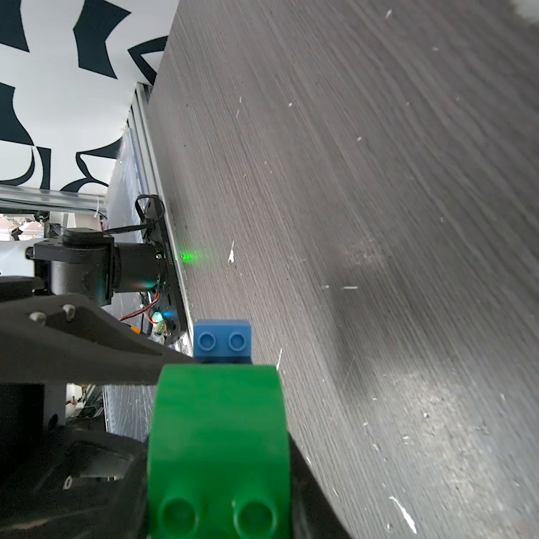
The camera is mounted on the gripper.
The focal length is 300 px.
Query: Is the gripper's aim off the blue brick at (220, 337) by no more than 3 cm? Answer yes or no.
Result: yes
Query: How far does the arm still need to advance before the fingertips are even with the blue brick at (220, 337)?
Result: 6.4 cm
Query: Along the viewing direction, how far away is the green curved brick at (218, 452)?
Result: 6.7 cm
